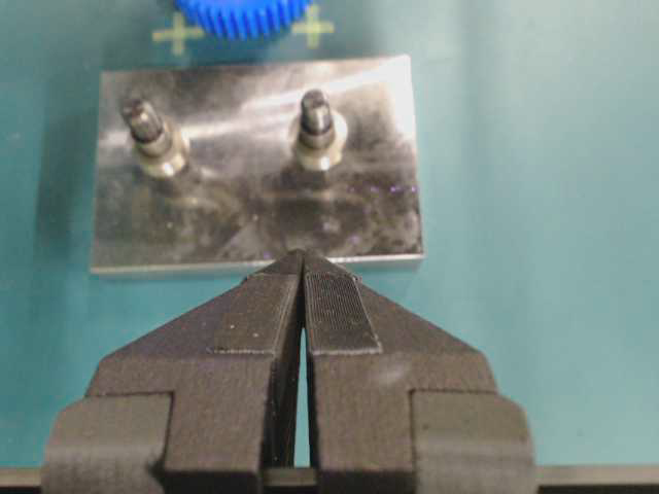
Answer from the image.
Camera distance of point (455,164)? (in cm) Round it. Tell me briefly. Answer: Along the camera's viewing axis, point (455,164) is 33 centimeters out.
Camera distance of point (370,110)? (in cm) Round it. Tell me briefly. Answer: Along the camera's viewing axis, point (370,110) is 31 centimeters out.
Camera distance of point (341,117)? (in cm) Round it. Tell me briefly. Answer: Along the camera's viewing axis, point (341,117) is 28 centimeters out.
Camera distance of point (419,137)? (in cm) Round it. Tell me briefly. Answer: Along the camera's viewing axis, point (419,137) is 33 centimeters out.
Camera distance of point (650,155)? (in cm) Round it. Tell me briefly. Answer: Along the camera's viewing axis, point (650,155) is 33 centimeters out.
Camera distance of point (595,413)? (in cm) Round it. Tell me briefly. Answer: Along the camera's viewing axis, point (595,413) is 29 centimeters out.
